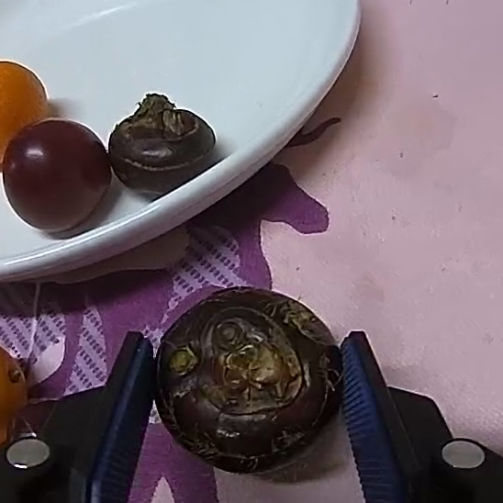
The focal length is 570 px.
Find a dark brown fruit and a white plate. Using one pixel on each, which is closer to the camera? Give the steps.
Dark brown fruit: pixel (246, 364), depth ≈ 11.2 cm
White plate: pixel (236, 20), depth ≈ 26.3 cm
Comparison: 11.2 < 26.3
Closer: dark brown fruit
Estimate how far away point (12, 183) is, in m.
0.180
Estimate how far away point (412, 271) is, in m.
0.162
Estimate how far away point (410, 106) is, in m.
0.204
